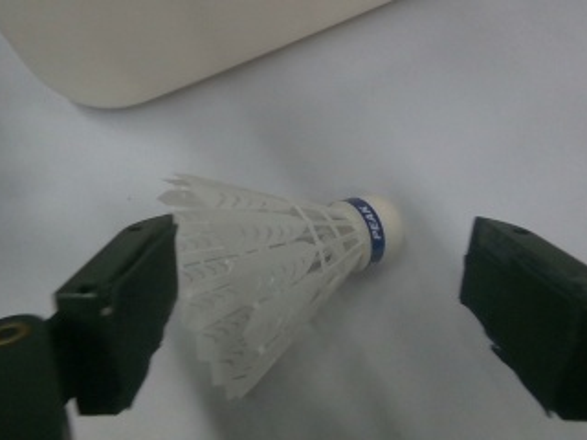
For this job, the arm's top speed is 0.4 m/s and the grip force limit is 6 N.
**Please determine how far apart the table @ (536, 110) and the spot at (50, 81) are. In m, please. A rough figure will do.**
It comes to 0.21m.

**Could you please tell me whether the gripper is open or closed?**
It is open.

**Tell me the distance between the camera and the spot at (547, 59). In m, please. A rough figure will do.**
Its depth is about 0.21m.

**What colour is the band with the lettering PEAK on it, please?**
Blue.

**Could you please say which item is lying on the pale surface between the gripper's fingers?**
A shuttlecock.

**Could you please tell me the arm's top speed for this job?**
The arm's top speed for this job is 0.4 m/s.

